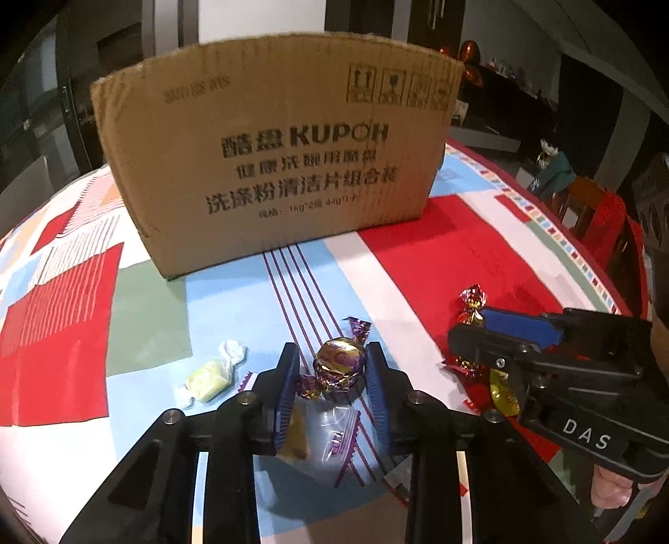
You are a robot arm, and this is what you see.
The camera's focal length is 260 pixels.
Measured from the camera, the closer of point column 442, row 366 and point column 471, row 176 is point column 442, row 366.
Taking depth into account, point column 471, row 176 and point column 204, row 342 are 15 in apart.
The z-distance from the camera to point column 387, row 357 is 6 in.
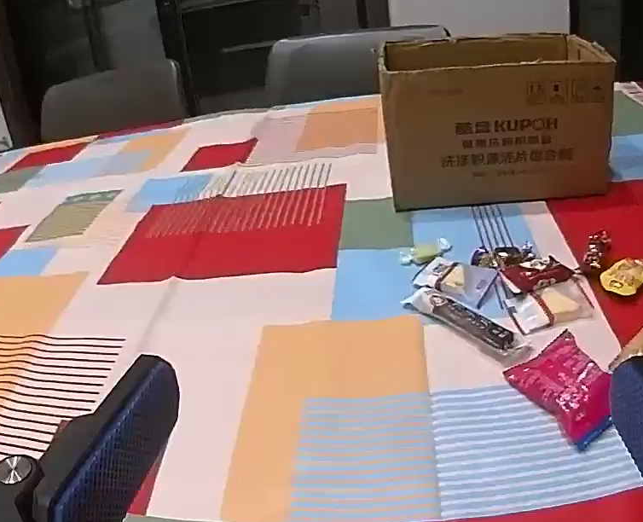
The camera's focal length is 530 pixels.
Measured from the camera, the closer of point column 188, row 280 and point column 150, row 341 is point column 150, row 341.
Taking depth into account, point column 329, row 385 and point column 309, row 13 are 68 in apart.
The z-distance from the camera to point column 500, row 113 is 18 in.
